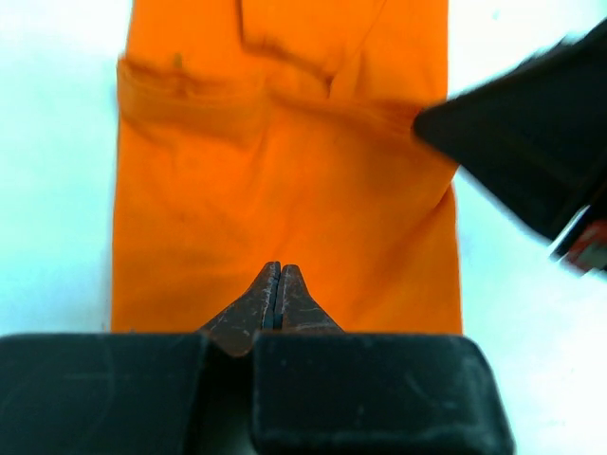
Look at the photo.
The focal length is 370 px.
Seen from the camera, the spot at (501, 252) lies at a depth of 0.283 m.
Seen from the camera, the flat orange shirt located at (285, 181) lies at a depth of 0.214 m.
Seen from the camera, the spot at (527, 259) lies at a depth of 0.291 m.
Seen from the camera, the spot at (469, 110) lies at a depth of 0.149 m.
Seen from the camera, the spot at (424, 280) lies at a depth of 0.227 m.
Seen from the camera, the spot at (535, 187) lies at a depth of 0.138 m.
